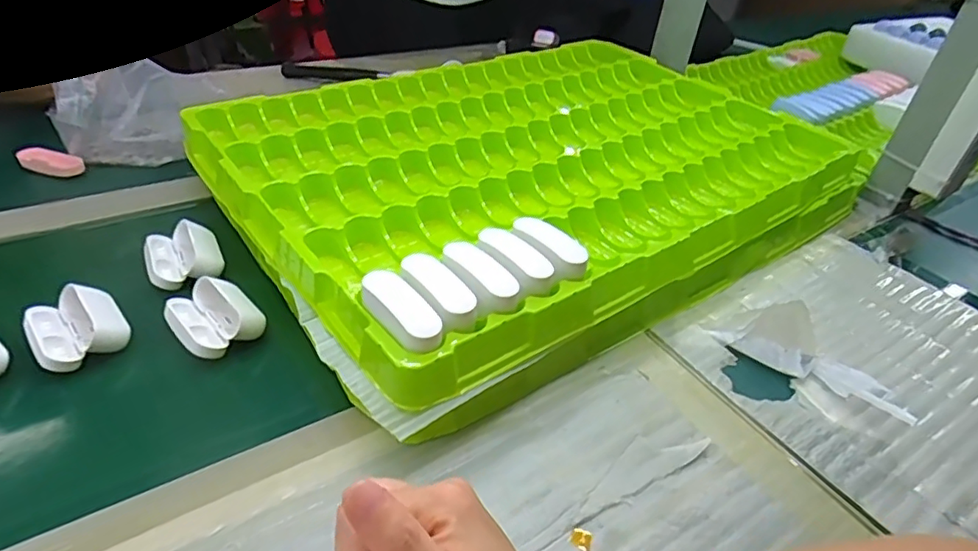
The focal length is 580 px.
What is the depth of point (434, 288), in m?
0.348
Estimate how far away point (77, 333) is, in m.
0.380
